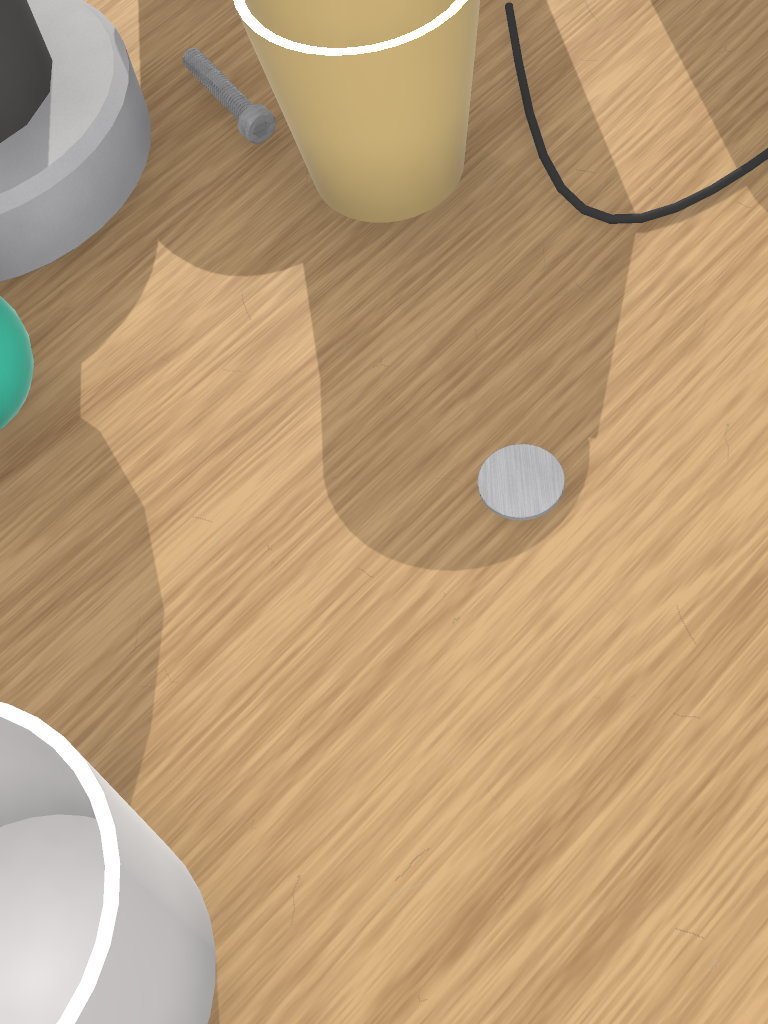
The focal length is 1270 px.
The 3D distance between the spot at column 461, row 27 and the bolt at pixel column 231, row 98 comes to 4.5 inches.
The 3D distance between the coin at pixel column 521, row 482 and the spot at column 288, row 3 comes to 6.7 inches.
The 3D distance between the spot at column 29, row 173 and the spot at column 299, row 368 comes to 4.2 inches.
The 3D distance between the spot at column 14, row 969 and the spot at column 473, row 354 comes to 8.4 inches.
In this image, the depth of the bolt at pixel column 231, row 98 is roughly 17.6 inches.
